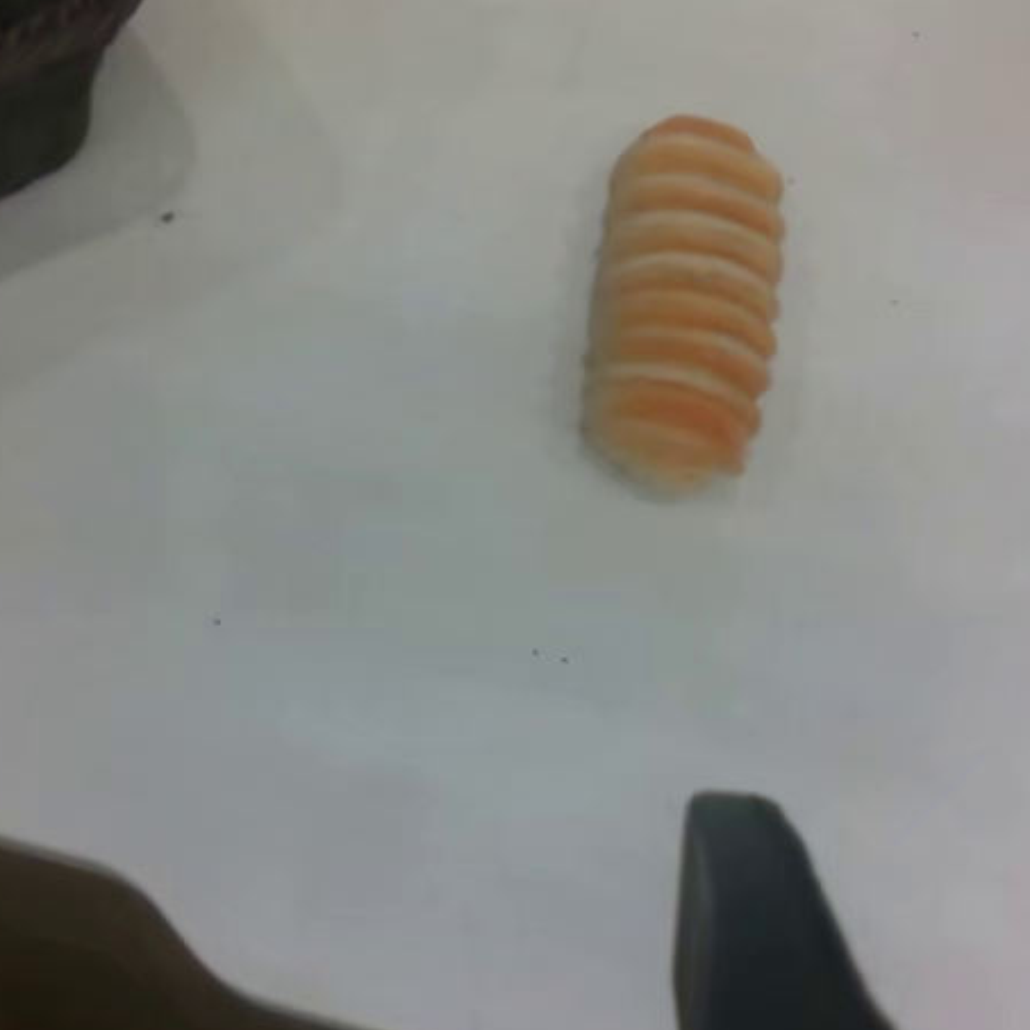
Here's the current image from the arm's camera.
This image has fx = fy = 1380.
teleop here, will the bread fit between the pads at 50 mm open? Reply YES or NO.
NO
